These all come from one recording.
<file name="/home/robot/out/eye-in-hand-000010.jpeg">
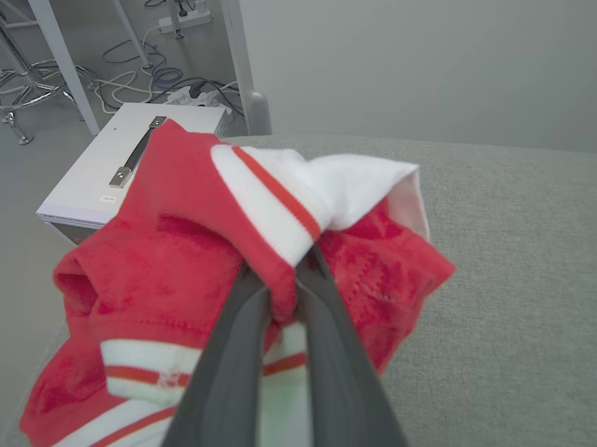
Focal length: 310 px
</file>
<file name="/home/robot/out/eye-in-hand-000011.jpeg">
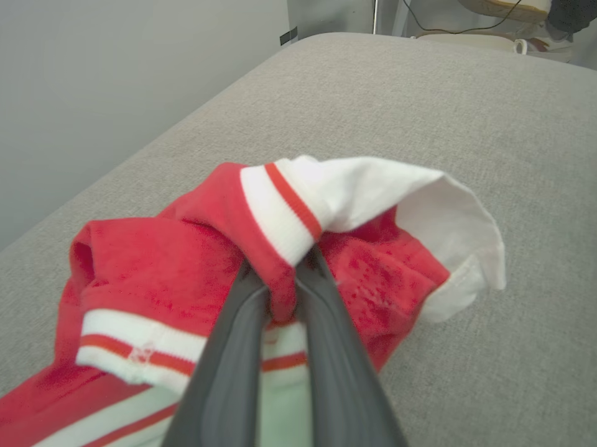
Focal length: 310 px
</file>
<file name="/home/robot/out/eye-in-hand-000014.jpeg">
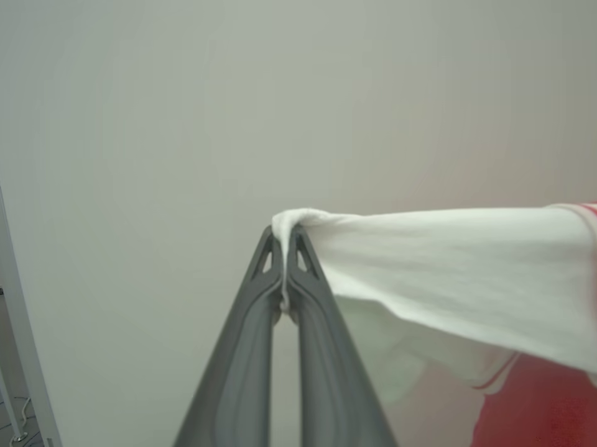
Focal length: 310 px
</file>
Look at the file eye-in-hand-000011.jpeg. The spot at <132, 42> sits 17.4 inches from the camera.
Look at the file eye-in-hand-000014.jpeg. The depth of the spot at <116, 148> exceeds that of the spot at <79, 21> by 2.6 inches.
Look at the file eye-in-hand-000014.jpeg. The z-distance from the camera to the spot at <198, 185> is 12.3 inches.
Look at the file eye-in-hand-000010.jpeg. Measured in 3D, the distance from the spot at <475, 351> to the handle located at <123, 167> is 24.1 inches.
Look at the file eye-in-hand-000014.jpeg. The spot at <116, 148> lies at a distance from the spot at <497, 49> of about 15.8 inches.
